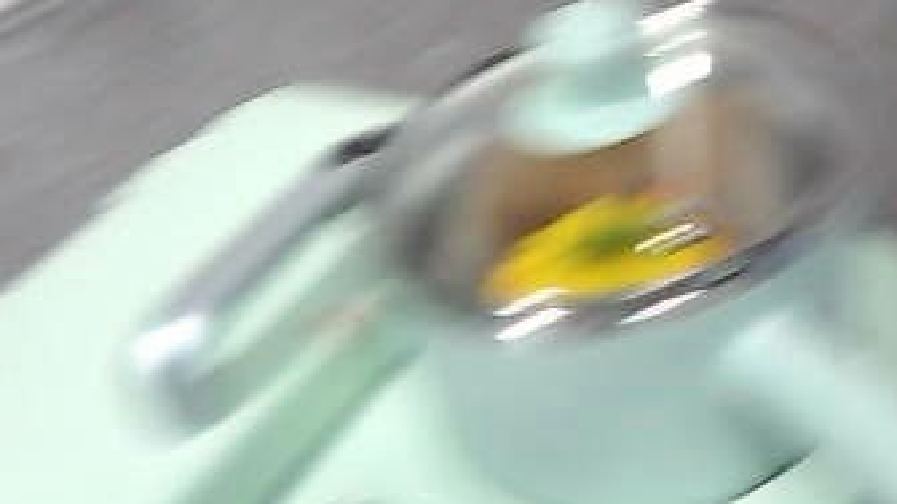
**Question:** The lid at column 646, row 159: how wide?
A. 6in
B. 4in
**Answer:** B. 4in

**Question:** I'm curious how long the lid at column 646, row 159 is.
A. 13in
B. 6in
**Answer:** B. 6in

